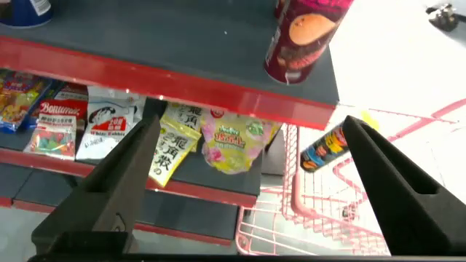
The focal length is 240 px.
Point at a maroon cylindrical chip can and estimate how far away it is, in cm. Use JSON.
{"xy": [311, 17], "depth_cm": 24.5}
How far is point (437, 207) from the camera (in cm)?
7.1
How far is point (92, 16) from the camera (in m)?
0.336
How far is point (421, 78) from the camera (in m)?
2.116
